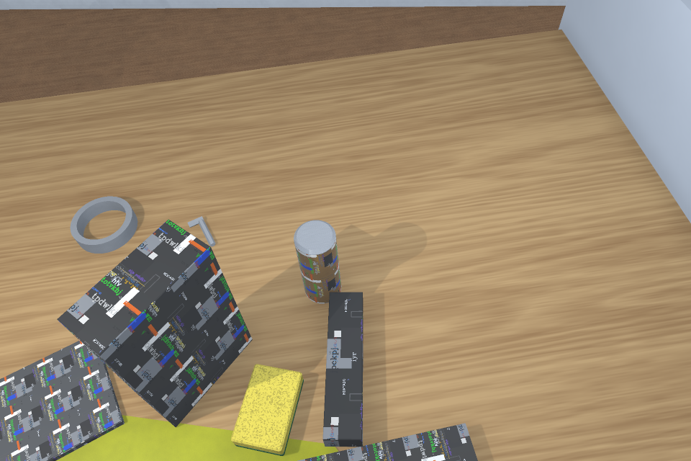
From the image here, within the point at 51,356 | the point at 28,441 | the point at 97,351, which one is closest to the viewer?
the point at 97,351

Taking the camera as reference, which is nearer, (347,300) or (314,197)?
(347,300)

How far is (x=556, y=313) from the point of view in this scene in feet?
2.395

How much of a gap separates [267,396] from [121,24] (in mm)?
2509

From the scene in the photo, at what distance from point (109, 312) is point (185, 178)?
1.452 feet

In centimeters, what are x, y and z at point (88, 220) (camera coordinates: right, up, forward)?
(-41.7, 1.7, 86.2)

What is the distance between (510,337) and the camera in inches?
28.06

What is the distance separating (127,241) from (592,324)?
695 mm

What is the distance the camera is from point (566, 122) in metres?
0.946

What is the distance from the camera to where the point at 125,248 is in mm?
829

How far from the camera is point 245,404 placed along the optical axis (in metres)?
0.649

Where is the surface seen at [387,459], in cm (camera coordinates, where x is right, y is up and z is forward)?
(4.8, -26.3, 61.0)

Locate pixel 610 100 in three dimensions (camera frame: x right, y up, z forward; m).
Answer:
(0.483, 0.237, 0.971)

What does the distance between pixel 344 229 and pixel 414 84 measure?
36.7 cm

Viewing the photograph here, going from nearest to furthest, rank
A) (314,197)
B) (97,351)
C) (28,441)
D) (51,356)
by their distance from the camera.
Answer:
1. (97,351)
2. (28,441)
3. (51,356)
4. (314,197)

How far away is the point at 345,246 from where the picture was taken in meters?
0.812

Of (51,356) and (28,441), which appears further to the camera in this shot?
(51,356)

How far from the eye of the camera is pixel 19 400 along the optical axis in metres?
0.682

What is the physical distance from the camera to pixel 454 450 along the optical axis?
0.612 m

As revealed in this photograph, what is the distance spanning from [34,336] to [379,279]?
49.5 cm

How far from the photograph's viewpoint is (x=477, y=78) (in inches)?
40.49

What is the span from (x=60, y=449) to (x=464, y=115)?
2.640 feet

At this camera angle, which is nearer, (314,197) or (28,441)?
(28,441)
